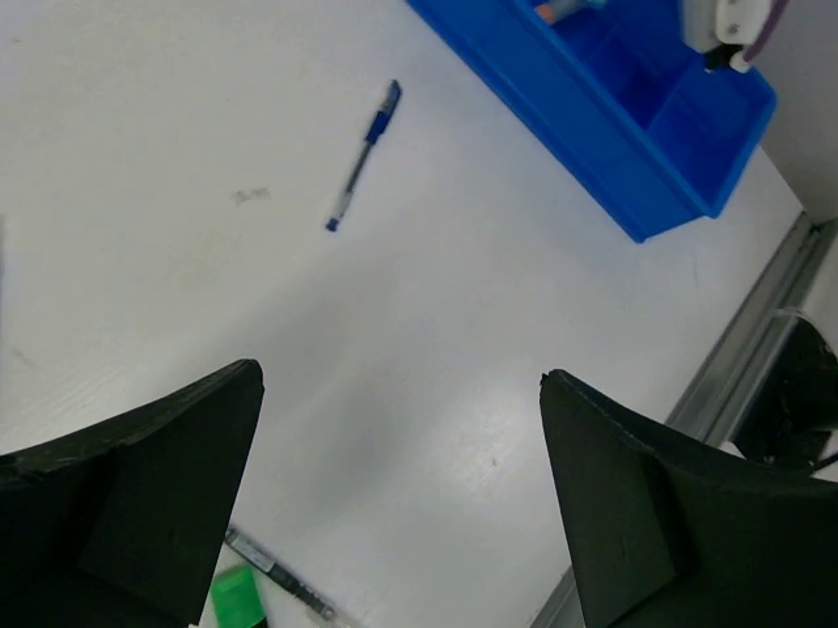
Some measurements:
Query: Work out how far the gripper fingertips are from the tray seen at 589,118.
1) 69.1 cm
2) 21.0 cm
3) 38.1 cm
4) 11.6 cm
Result: 3
Query: What's the fingertip-to-target distance if the target is the green cap seen at 237,595?
1) 16.9 cm
2) 24.3 cm
Result: 2
Query: how far in front of the tool tip is the blue pen seen at 364,155, along the approach
1) 61.0 cm
2) 5.9 cm
3) 12.9 cm
4) 28.0 cm
Result: 4
Query: What left-right shift would put the TCP in line with the blue pen seen at 364,155?
1) 4.0 cm to the left
2) 4.0 cm to the right
Result: 1
